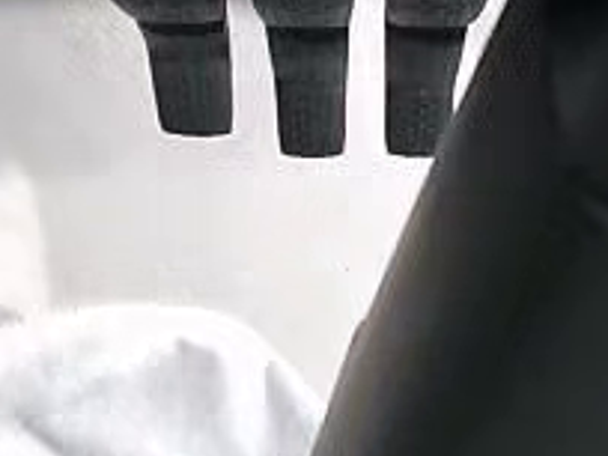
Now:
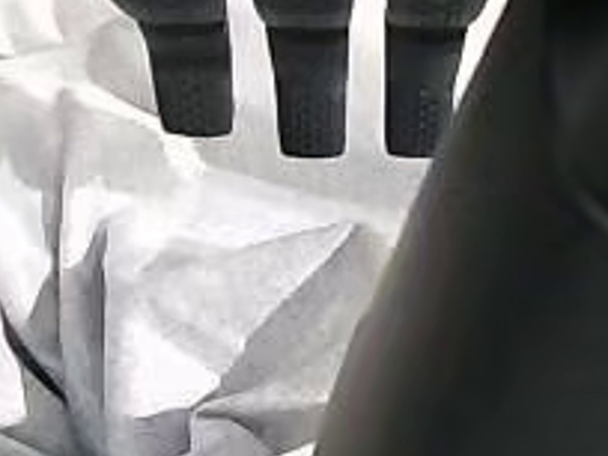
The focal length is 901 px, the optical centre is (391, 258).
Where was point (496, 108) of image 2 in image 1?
on the gripper
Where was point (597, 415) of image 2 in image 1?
on the gripper
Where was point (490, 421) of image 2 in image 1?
on the gripper
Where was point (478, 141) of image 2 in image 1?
on the gripper
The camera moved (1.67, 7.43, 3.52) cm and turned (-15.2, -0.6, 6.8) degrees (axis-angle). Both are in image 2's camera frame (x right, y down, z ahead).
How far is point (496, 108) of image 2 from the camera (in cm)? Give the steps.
Match in image 1: it moves with the camera, so can't triangulate
Depth ≈ 6.0 cm
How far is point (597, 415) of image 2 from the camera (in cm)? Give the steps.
Match in image 1: it moves with the camera, so can't triangulate
Depth ≈ 6.3 cm
